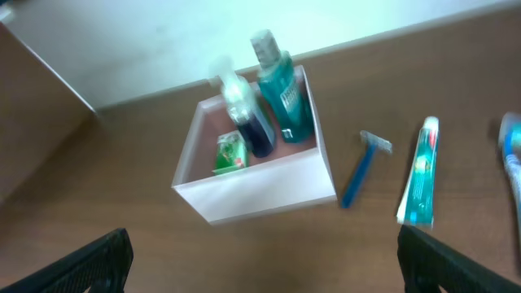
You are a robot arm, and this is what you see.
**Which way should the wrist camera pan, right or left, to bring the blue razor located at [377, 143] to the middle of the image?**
Right.

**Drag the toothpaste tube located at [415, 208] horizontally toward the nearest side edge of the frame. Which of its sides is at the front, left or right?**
Right.

